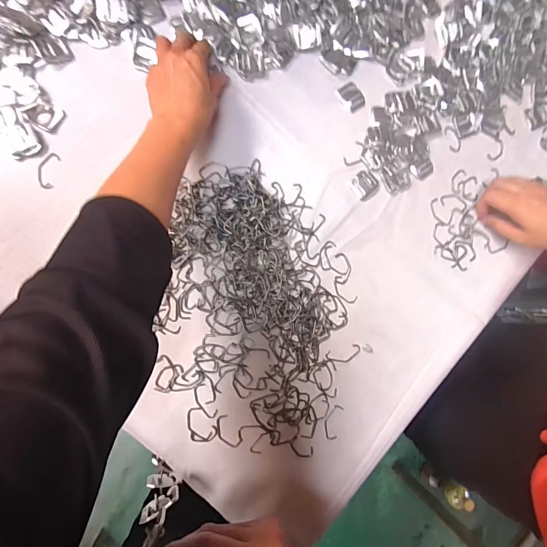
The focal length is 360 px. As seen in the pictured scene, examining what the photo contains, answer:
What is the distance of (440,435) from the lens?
0.571 meters

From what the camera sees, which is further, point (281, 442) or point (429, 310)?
point (429, 310)

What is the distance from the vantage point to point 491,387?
0.523m

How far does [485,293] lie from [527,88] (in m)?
0.296

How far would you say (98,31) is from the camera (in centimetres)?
42.7

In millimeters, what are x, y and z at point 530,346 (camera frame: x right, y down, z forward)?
(350, 100, 489)

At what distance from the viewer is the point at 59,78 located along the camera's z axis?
41.8 cm

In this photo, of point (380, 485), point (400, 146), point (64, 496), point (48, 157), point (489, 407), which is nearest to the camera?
point (64, 496)

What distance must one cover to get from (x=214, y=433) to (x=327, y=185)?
1.081 ft

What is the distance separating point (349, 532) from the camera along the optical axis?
1155 millimetres

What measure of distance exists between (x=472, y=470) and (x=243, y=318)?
0.412m

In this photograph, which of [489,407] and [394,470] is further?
[394,470]

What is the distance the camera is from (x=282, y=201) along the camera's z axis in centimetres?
44.8

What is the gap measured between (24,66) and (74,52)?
5.7 cm

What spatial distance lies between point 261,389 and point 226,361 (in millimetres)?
54

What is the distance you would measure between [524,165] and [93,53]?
586 millimetres

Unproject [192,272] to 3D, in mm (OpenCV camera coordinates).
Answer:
(-96, -1, 426)

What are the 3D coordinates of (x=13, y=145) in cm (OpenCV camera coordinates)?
(-29.3, -14.4, 40.5)

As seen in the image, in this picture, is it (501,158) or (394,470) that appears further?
(394,470)

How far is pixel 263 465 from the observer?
421mm

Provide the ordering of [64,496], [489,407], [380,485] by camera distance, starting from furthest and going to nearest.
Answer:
[380,485] → [489,407] → [64,496]

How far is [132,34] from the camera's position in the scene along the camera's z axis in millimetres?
428

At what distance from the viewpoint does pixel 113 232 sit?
0.799ft
